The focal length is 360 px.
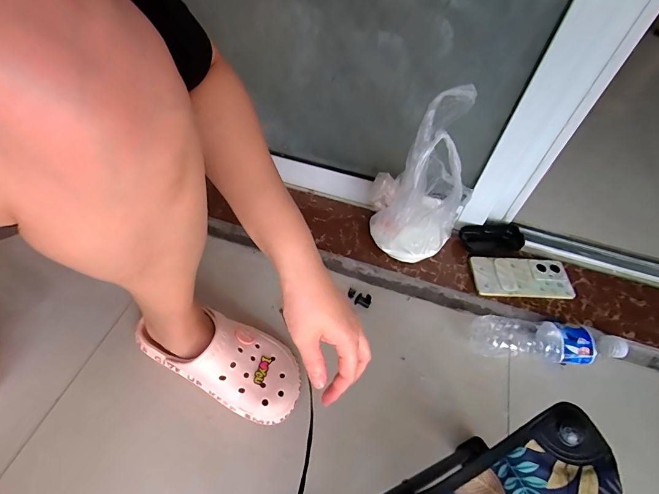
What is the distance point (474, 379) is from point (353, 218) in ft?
1.097

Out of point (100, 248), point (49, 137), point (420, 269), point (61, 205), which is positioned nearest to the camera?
point (49, 137)

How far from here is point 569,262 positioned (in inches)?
25.24

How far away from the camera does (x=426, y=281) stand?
598 millimetres

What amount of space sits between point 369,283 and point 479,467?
1.099 ft

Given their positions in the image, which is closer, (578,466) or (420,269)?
(578,466)

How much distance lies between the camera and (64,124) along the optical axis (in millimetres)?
152

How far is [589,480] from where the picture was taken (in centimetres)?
29.6

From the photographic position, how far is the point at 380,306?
0.586m

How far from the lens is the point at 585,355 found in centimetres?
51.6

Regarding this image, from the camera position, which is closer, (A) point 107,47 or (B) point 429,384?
(A) point 107,47

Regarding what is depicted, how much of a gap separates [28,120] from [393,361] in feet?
1.674

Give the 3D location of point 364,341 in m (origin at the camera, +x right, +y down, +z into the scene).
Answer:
(0.036, 0.099, 0.373)

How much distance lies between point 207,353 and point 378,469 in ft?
0.871

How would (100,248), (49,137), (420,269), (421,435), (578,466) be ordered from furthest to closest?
(420,269)
(421,435)
(578,466)
(100,248)
(49,137)

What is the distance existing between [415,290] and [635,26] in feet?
1.385

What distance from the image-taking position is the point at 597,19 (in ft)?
1.223

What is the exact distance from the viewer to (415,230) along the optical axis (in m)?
0.578

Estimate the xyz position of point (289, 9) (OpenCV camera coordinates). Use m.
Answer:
(-0.055, -0.327, 0.491)

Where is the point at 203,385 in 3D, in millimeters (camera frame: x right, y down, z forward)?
(-172, 189, 487)

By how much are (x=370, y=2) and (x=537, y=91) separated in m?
0.243

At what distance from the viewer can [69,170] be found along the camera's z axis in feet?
0.550
